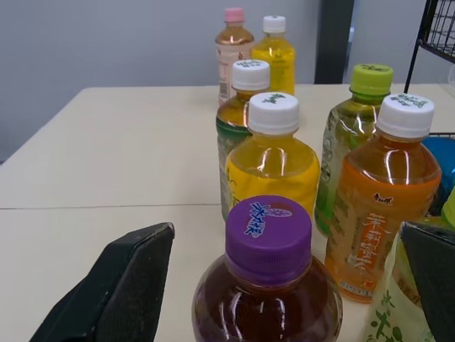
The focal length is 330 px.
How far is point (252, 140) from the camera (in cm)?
20.8
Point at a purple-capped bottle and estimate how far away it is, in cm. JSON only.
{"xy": [267, 295], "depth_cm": 12.4}
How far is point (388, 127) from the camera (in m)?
0.190
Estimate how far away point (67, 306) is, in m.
0.060
